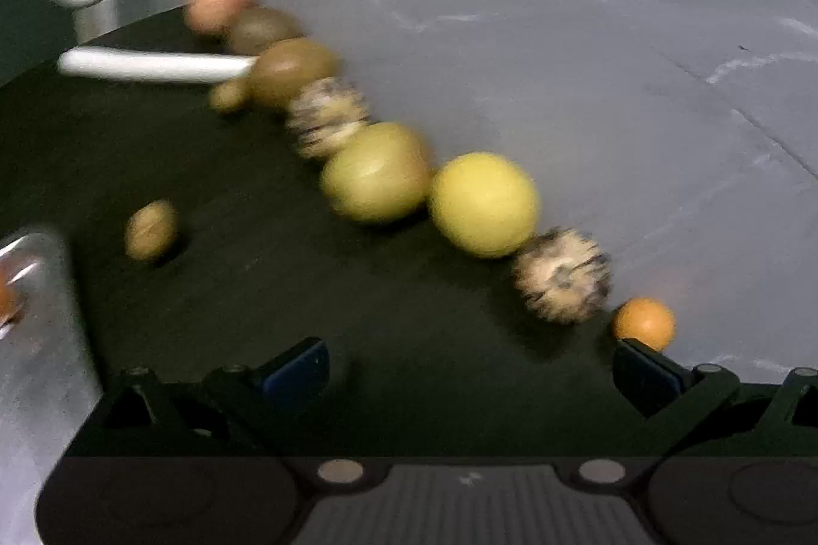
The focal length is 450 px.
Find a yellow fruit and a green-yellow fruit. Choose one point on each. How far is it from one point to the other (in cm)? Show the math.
Yellow fruit: at (484, 203), depth ~ 22.6 cm
Green-yellow fruit: at (375, 172), depth ~ 22.2 cm
Offset across the image ~ 5.7 cm
Depth offset = 22.6 - 22.2 = 0.4 cm
Total distance = sqrt(offset across the image**2 + depth offset**2) = sqrt(5.7**2 + 0.4**2) = 5.7 cm
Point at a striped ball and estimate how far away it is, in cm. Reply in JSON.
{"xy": [327, 116], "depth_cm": 23.9}
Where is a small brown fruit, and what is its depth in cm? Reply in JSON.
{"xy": [152, 231], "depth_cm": 18.4}
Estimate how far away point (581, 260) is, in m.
0.218
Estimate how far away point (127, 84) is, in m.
0.271
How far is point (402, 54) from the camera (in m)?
0.272
